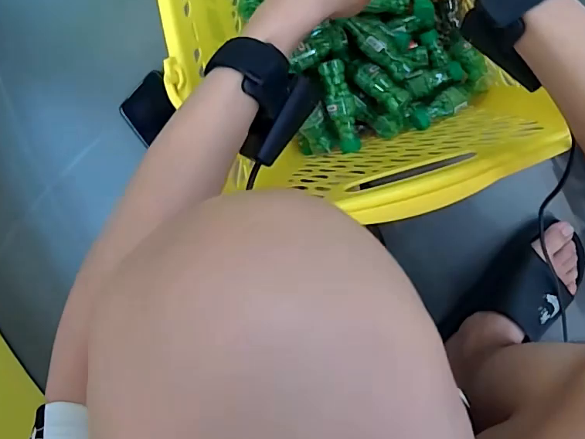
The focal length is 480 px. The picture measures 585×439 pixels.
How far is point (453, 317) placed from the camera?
573 millimetres

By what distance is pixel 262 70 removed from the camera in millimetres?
274

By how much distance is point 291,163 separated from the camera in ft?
1.687

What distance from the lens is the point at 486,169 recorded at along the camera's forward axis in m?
0.325

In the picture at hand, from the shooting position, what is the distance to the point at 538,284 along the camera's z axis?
0.510m

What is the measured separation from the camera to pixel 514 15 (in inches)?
8.31
